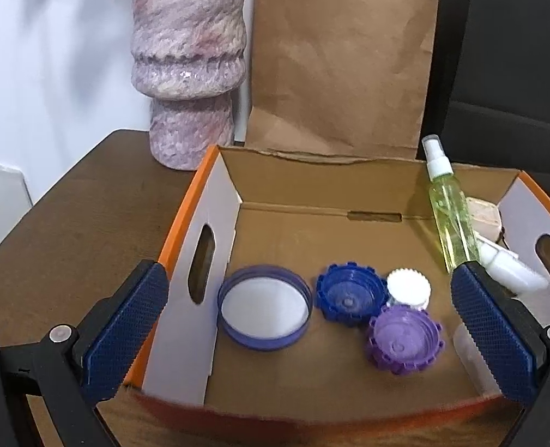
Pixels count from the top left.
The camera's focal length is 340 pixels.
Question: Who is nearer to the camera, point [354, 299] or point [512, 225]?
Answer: Point [354, 299].

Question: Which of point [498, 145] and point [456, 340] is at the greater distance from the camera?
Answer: Point [498, 145].

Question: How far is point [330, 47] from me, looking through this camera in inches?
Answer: 12.2 inches.

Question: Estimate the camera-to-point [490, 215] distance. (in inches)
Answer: 11.3 inches.

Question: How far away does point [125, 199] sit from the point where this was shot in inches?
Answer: 13.1 inches.

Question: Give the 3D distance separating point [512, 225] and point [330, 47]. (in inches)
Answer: 10.7 inches.

